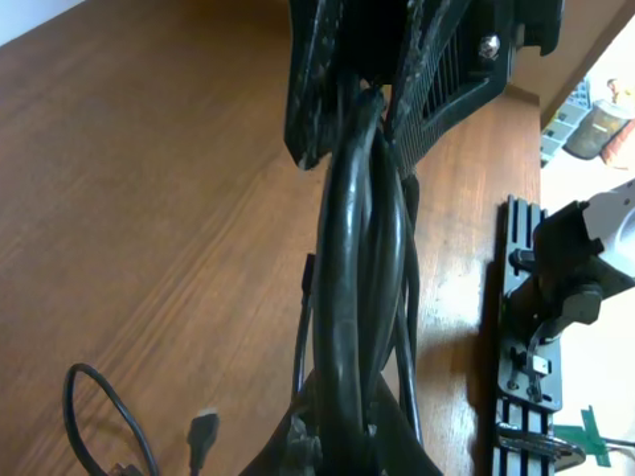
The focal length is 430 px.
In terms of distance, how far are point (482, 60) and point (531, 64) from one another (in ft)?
2.559

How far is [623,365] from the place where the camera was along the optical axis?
143.9 centimetres

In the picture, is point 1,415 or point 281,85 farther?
point 281,85

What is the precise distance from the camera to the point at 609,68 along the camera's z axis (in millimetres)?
2103

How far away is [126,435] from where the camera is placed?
14.30 inches

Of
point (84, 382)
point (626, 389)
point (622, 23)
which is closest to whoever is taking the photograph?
point (84, 382)

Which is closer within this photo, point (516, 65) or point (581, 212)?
point (581, 212)

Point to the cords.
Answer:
(360, 266)

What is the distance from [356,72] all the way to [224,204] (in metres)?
0.396

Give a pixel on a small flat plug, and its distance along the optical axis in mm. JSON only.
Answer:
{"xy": [201, 430], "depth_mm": 372}

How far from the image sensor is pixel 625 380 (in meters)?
1.402

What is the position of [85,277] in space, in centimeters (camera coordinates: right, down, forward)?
(-22.8, 3.9, 44.3)

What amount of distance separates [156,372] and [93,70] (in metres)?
0.466

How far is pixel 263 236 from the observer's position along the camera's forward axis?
506 millimetres

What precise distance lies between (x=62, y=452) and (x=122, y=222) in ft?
0.758

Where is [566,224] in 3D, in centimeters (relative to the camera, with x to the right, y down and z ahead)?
(22.3, -1.2, 36.5)

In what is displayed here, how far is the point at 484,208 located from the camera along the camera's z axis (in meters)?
0.594

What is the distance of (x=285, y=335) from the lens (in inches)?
17.16

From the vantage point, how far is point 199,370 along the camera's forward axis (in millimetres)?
403
